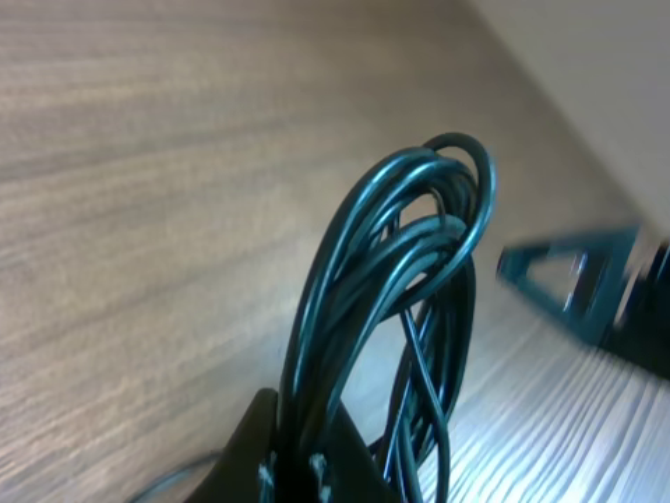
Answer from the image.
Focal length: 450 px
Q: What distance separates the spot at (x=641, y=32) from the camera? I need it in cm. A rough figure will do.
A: 66
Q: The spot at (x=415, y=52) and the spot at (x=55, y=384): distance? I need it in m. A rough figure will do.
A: 0.56
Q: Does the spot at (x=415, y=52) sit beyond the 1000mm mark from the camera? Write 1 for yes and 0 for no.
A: 0
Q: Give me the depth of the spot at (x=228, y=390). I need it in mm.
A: 266
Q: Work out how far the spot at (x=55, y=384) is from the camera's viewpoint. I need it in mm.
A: 221
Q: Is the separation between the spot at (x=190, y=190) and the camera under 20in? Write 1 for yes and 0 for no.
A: 1
